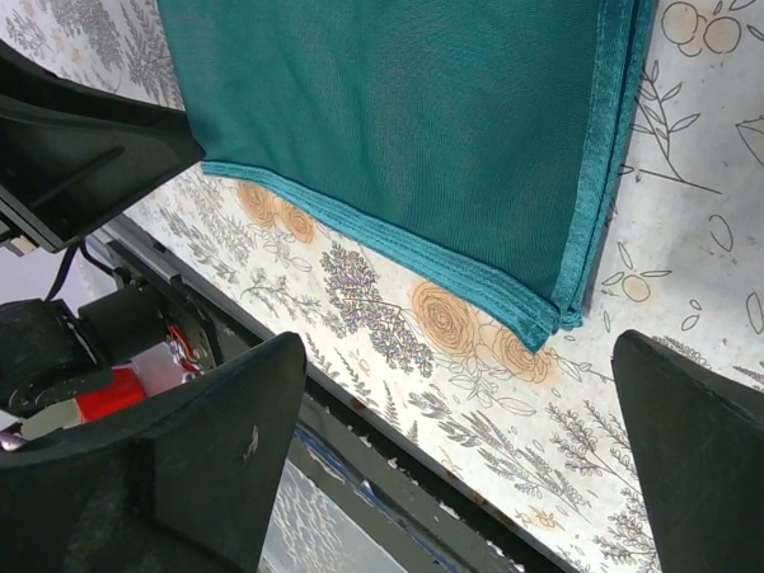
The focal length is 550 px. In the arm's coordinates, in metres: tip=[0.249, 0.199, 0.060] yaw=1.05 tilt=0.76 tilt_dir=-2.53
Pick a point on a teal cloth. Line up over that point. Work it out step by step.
Teal cloth: pixel (409, 90)
Going straight down, the gripper lands at: (561, 264)
Gap right in the image ≈ -0.068 m
Gap up in the image ≈ 0.045 m
Image right, in the arm's axes = (cos(yaw), sin(yaw)) = (cos(1.05), sin(1.05)) = (0.498, 0.867)
Image up, in the arm's axes = (-sin(yaw), cos(yaw)) = (-0.867, 0.498)
Move = gap right × image right + gap up × image up = -0.068 × (0.498, 0.867) + 0.045 × (-0.867, 0.498) = (-0.073, -0.037) m
Target = tip + move = (0.249, 0.199) + (-0.073, -0.037) = (0.176, 0.162) m
Distance to move = √((-0.073)² + (-0.037)²) = 0.082 m
Lined up to begin with (within 0.02 m)? 0.082 ≥ 0.02, so no
